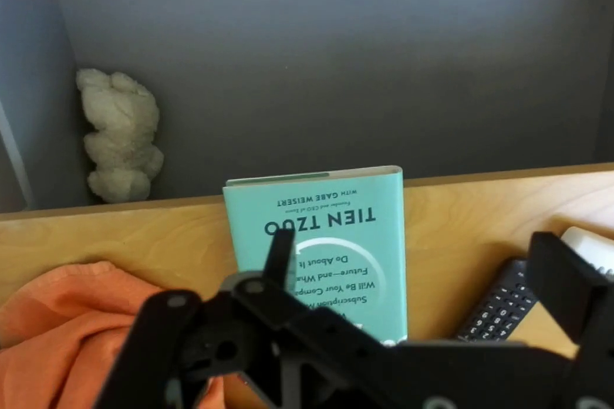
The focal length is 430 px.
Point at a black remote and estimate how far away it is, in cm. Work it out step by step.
Pixel: (507, 302)
Edges: (485, 294), (521, 318)
Size in the image = sqrt((521 - 485)^2 + (318 - 294)^2) = 43 px
Real size ≈ 4.3 cm
Depth = focal length * real size / size in the image = 430 * 4.3 / 43 = 43.0 cm
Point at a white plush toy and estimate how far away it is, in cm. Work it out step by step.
Pixel: (121, 110)
Edges: (84, 138), (155, 129)
Size in the image = sqrt((155 - 84)^2 + (138 - 129)^2) = 72 px
Real size ≈ 9.1 cm
Depth = focal length * real size / size in the image = 430 * 9.1 / 72 = 54.3 cm
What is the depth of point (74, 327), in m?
0.413
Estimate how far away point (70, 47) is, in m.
0.575
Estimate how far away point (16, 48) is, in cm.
48.0
